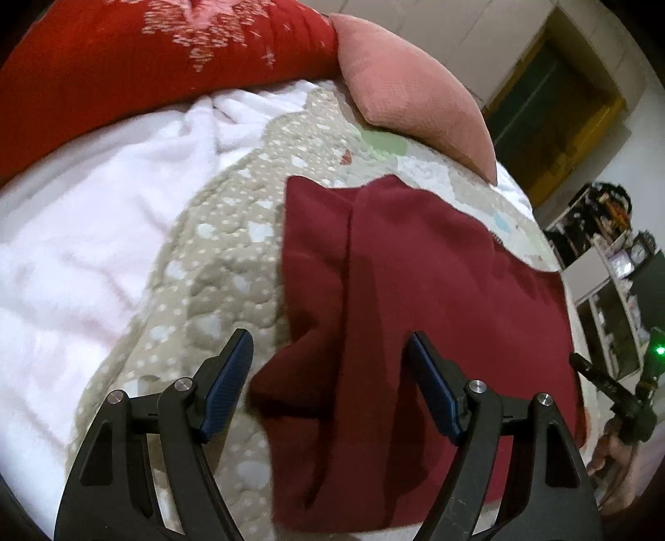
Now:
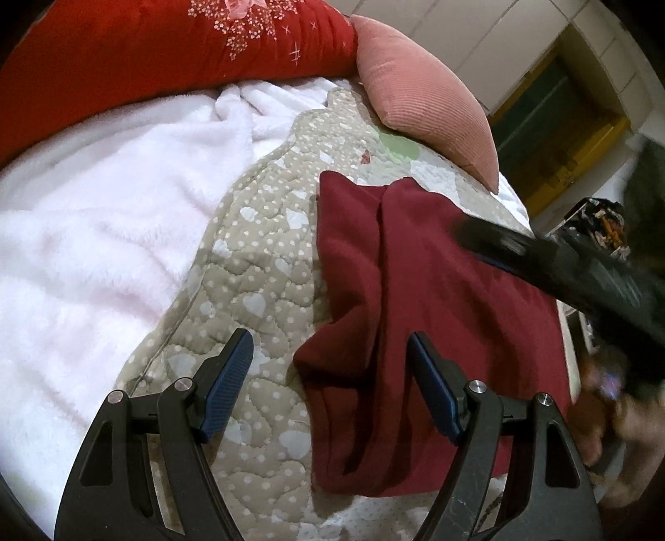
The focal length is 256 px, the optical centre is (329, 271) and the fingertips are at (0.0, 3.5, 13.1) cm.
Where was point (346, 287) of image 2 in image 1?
[302, 305]
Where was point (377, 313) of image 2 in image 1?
[335, 334]
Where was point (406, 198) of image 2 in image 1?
[383, 198]
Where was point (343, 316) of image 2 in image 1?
[299, 338]
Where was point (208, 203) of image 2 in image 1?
[166, 223]
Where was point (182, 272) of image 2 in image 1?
[138, 296]
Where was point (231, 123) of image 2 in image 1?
[194, 136]
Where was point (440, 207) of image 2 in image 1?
[424, 204]
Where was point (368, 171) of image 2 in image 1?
[348, 172]
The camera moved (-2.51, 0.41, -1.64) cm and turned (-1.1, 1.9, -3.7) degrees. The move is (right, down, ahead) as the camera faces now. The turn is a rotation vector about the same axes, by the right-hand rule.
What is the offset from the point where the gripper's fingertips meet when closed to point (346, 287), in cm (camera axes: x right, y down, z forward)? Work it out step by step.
Match in image 1: (302, 305)
Lens distortion: small
Corrected for the turn = (302, 305) rotated by (1.1, -1.9, 3.7) degrees = (291, 298)
Parallax in x = 291 - 346 = -55 px
Pixels from centre = 291 - 329 = -38 px
Depth = (focal length × move right - pixels from centre × move ahead) / parallax = (256 × (-2.51) - (-38) × (-1.64)) / (-55) = (-642.56 - 62.32) / (-55) = -704.88 / (-55) = 12.8 cm
Right of the camera = (x - centre x) × depth / focal length = (346 - 329) × 12.8 / 256 = 0.9 cm
Down from the camera = (y - centre y) × depth / focal length = (287 - 271) × 12.8 / 256 = 0.8 cm
Offset = (right, down, depth) - fingertips = (0.9, 0.8, 12.8) - (0.0, 3.5, 13.1) = (0.9, -2.7, -0.3) cm
Would closing now pinch that exact spot? no
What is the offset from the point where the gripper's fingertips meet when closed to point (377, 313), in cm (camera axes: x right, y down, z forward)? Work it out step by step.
Match in image 1: (335, 334)
Lens distortion: small
Corrected for the turn = (335, 334) rotated by (1.1, -1.9, 3.7) degrees = (323, 329)
Parallax in x = 323 - 377 = -54 px
Pixels from centre = 323 - 329 = -6 px
Depth = (focal length × move right - pixels from centre × move ahead) / parallax = (256 × (-2.51) - (-6) × (-1.64)) / (-54) = (-642.56 - 9.84) / (-54) = -652.4 / (-54) = 12.1 cm
Right of the camera = (x - centre x) × depth / focal length = (377 - 329) × 12.1 / 256 = 2.3 cm
Down from the camera = (y - centre y) × depth / focal length = (313 - 271) × 12.1 / 256 = 2.0 cm
Offset = (right, down, depth) - fingertips = (2.3, 2.0, 12.1) - (0.0, 3.5, 13.1) = (2.3, -1.5, -1.0) cm
Would closing now pinch that exact spot? maybe
